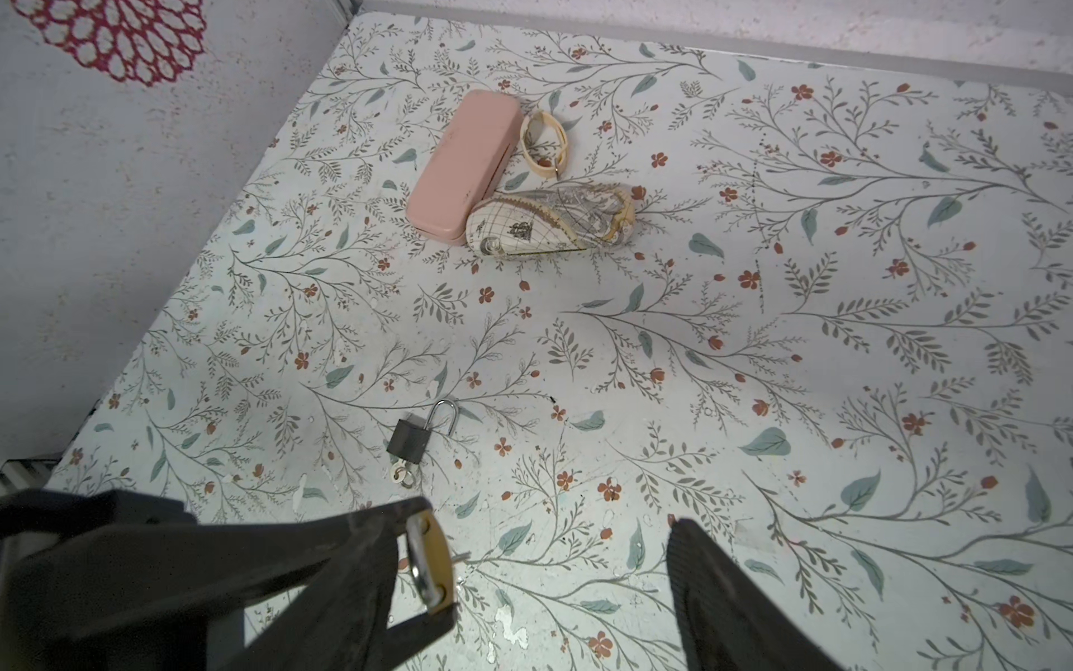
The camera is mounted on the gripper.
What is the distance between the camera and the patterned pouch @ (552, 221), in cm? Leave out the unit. 33.4
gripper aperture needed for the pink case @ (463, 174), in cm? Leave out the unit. 7.4
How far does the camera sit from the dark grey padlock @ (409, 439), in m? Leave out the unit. 0.331
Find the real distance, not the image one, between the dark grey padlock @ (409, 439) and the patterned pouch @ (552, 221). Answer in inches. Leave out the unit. 8.7
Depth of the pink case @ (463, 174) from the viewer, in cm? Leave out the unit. 38.3
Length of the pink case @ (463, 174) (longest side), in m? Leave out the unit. 0.169
